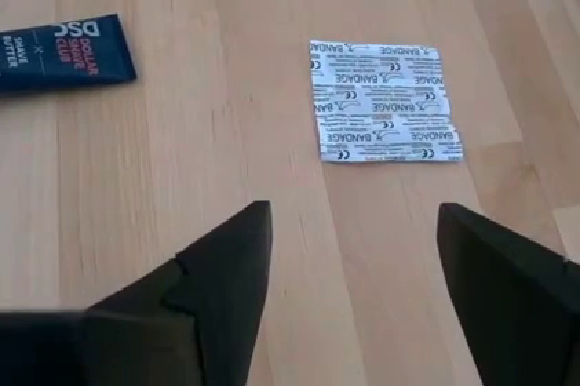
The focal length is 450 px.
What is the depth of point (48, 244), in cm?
21.9
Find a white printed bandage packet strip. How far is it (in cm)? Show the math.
Location: (382, 108)
Opposite edges: (315, 101), (449, 99)
Apparent size = √((449 - 315)² + (101 - 99)²) = 134 px
Physical size ≈ 9.0 cm
Depth = focal length × physical size / apparent size = 450 × 9.0 / 134 = 30.2 cm
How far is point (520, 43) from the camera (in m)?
0.326
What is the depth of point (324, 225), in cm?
24.9
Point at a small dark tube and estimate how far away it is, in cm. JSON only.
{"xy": [69, 54], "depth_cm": 24.4}
